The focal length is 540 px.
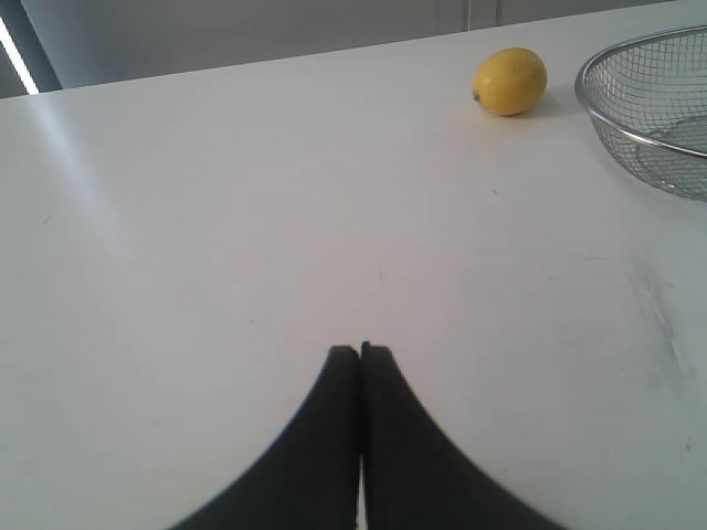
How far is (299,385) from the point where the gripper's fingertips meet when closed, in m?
0.185

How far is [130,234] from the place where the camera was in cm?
42.4

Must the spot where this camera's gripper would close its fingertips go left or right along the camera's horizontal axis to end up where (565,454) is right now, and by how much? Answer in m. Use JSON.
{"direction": "right", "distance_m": 0.096}

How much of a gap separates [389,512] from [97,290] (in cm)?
36.3

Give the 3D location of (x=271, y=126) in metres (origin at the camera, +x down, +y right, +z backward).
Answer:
(-0.113, -0.081, -0.538)

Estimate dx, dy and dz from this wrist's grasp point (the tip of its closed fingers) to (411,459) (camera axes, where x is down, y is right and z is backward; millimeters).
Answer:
(-2, 6, 46)

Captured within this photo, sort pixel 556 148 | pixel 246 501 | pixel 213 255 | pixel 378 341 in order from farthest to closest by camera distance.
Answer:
1. pixel 556 148
2. pixel 213 255
3. pixel 378 341
4. pixel 246 501

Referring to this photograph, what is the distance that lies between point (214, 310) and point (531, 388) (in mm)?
194

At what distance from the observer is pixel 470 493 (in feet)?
0.217

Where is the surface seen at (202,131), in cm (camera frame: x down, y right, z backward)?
(-10.9, -15.1, -54.9)

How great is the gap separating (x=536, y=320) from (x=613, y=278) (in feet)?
0.193

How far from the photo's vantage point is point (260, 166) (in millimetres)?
481

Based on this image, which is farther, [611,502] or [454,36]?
[454,36]

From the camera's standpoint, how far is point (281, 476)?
70 mm

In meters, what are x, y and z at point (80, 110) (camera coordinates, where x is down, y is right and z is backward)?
(-0.148, -0.311, -0.627)

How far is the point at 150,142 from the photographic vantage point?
1.779 feet

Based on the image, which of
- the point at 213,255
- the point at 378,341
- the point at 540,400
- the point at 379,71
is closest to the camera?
the point at 540,400

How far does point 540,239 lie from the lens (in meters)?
0.363

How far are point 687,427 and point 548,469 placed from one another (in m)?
0.070

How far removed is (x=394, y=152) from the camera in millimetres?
470

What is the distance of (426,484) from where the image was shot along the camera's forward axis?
6.8 cm

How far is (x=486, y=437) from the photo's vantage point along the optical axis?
261 millimetres

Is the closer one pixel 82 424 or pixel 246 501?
pixel 246 501

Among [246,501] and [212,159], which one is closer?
[246,501]

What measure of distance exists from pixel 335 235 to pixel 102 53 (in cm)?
74.4

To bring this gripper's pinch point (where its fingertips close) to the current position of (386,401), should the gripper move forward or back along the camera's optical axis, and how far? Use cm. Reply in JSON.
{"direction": "back", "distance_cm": 2.9}

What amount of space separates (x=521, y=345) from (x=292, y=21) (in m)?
0.790
